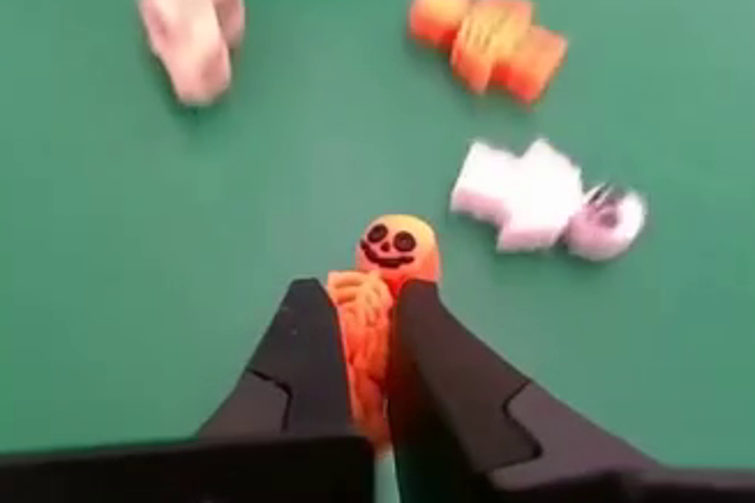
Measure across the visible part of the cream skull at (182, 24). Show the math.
Physical span ≈ 2.3 cm
Edge pixels: (141, 24), (243, 24)
Span in the image = 243 − 141 = 102 px
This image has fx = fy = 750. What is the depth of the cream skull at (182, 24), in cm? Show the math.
Depth = focal length × physical span / span in the image = 750 × 2.3 / 102 = 16.9 cm
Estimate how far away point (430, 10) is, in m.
0.175
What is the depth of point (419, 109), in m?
0.174
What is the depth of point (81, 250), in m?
0.155
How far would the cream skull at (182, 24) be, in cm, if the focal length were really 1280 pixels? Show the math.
Depth = focal length × physical span / span in the image = 1280 × 2.3 / 102 = 28.9 cm
